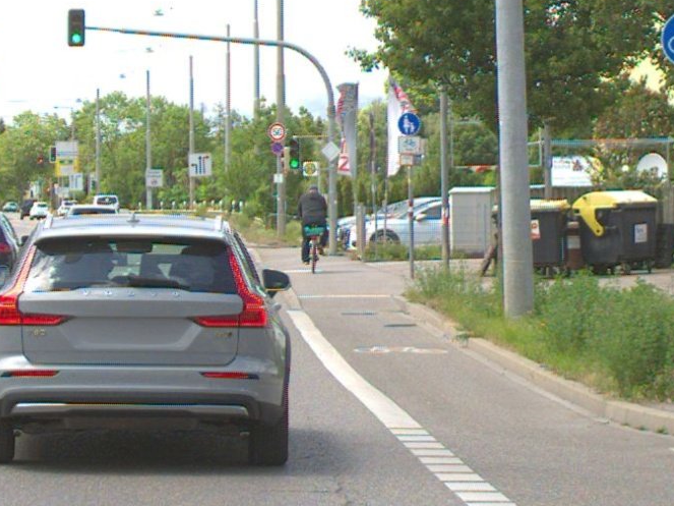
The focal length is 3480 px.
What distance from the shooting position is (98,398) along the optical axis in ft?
62.8

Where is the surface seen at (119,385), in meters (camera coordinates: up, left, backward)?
(-0.72, 1.19, -19.05)

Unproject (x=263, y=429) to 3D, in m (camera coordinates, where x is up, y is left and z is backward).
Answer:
(-0.99, 0.42, -19.82)

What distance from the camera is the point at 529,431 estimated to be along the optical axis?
23749mm

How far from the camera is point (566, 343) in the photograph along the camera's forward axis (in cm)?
3272

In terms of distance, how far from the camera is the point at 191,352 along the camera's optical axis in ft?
62.9

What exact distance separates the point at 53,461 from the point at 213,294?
1.55 meters

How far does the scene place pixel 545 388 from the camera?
28.6 meters

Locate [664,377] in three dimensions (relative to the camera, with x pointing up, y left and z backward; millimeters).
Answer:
(-927, -2458, -26249)

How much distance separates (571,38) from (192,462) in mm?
28609

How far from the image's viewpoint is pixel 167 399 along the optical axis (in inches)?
748

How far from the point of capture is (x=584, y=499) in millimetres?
18034

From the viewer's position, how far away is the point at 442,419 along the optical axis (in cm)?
2495

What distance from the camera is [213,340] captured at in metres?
19.1
